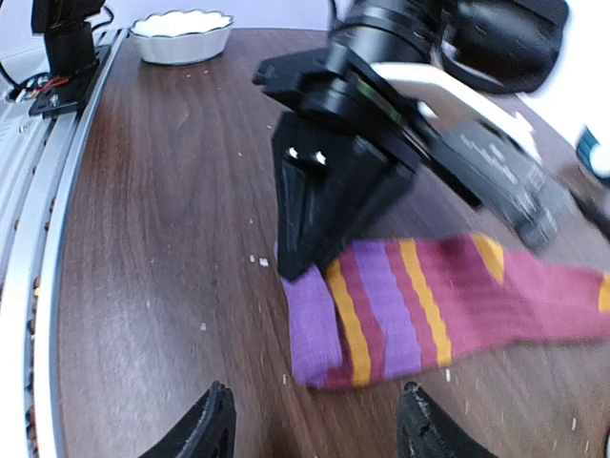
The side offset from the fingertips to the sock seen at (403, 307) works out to 0.05 metres right.
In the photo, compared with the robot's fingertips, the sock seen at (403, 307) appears higher.
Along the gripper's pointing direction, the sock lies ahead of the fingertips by 0.08 metres.
